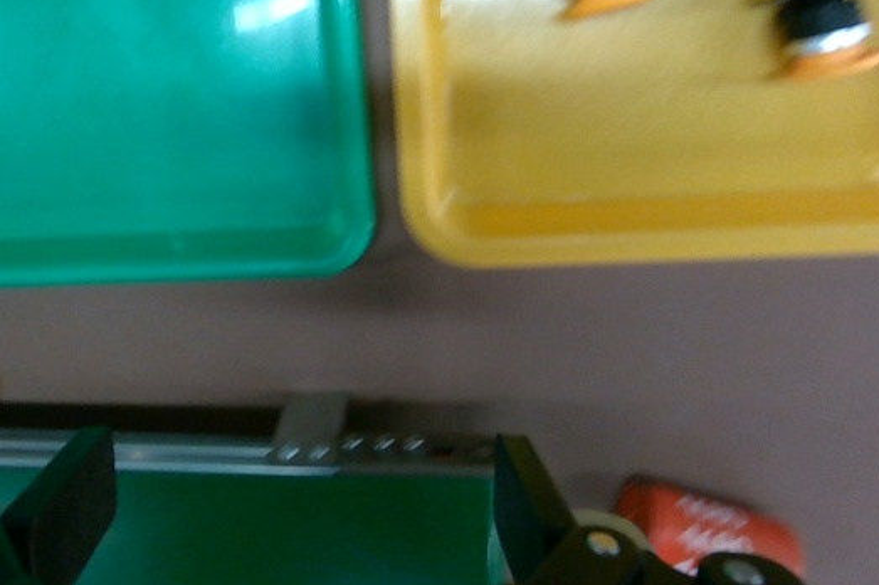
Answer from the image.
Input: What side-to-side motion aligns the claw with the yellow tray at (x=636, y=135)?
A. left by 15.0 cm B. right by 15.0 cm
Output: B.
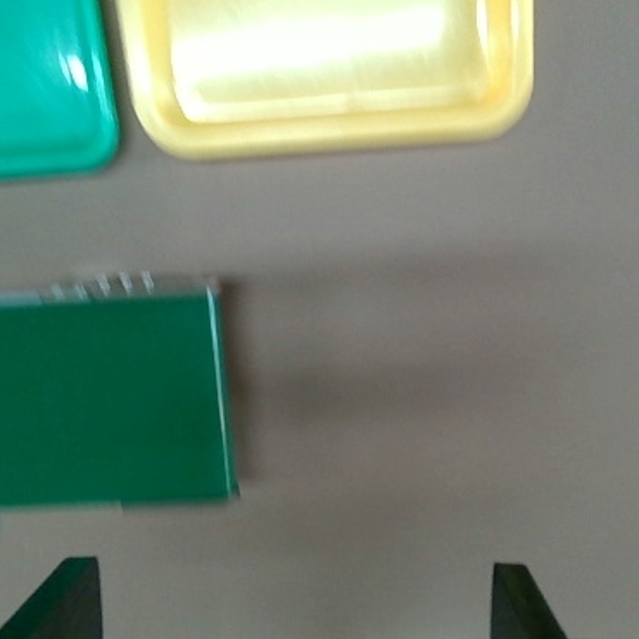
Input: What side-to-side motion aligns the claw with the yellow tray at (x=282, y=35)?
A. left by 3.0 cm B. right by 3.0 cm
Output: A.
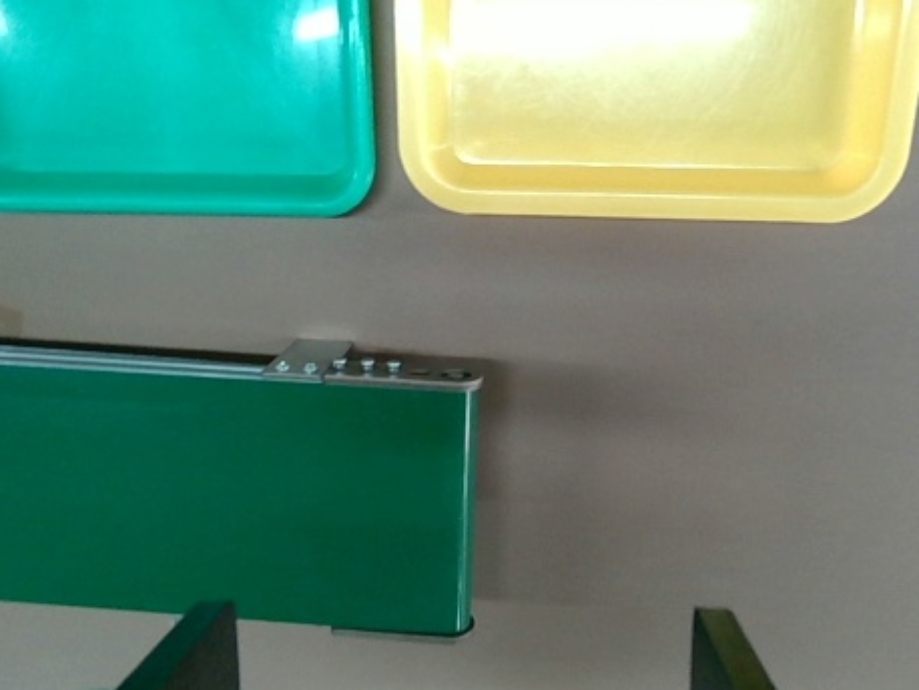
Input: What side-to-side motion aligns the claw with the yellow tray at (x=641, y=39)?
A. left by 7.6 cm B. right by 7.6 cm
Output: B.
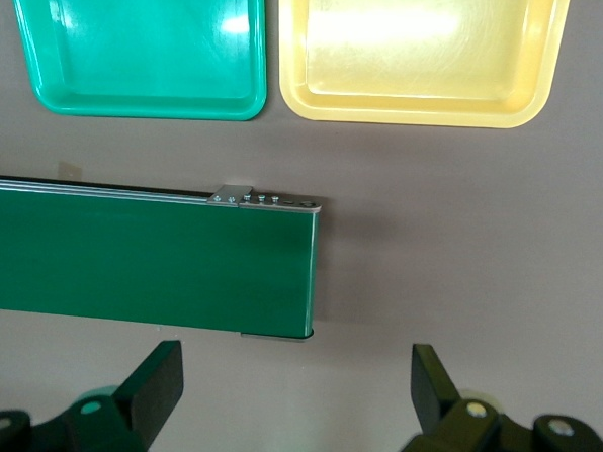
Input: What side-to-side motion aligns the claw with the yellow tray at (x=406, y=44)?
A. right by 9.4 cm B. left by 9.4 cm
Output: A.
